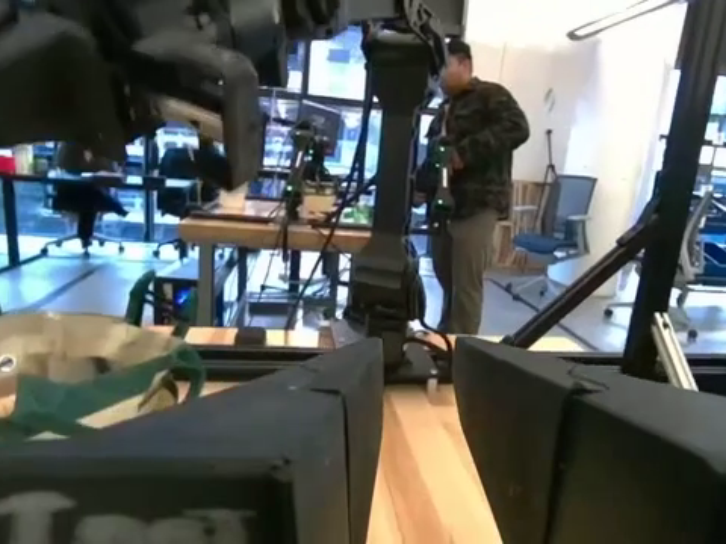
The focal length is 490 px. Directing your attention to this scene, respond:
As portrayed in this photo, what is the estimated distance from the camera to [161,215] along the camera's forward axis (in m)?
3.770

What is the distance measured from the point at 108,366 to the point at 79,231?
398.8cm

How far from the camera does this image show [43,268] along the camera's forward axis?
3676 millimetres

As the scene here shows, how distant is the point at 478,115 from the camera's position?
2.353 meters

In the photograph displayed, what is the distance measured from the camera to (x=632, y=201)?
4.127 metres

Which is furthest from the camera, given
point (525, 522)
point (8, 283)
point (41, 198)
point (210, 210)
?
point (41, 198)

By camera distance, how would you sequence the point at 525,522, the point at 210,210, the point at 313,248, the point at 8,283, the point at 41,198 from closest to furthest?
the point at 525,522, the point at 313,248, the point at 210,210, the point at 8,283, the point at 41,198

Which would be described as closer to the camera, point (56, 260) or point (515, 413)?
point (515, 413)

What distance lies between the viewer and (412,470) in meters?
0.447

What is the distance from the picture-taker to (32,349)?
14.44 inches

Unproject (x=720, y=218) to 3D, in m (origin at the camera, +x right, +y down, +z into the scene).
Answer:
(3.306, -0.496, 4.406)

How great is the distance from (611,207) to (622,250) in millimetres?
4004

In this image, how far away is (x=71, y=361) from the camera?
376mm

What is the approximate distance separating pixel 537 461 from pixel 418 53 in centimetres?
51.5

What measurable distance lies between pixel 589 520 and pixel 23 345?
41.5 cm

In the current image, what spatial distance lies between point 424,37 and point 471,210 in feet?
6.203

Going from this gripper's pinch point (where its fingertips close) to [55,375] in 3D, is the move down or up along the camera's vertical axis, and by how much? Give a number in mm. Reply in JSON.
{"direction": "down", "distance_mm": 57}

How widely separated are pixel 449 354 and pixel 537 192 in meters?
4.364

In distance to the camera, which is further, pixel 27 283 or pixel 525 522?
pixel 27 283

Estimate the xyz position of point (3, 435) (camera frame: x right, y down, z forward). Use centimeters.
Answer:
(-17.7, 8.1, 24.2)

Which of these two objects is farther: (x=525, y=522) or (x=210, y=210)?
(x=210, y=210)

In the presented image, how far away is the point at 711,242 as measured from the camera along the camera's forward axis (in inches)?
175.28

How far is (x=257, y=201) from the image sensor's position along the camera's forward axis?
2332 millimetres

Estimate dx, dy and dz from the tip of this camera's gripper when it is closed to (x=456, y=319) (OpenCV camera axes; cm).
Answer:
(47.5, 23.0, 244.5)

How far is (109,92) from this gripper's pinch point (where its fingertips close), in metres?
0.169

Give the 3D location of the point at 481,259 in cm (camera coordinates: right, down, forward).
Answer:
(59.5, -6.4, 244.1)

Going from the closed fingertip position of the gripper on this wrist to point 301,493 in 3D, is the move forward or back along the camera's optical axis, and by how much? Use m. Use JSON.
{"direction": "back", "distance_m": 0.074}
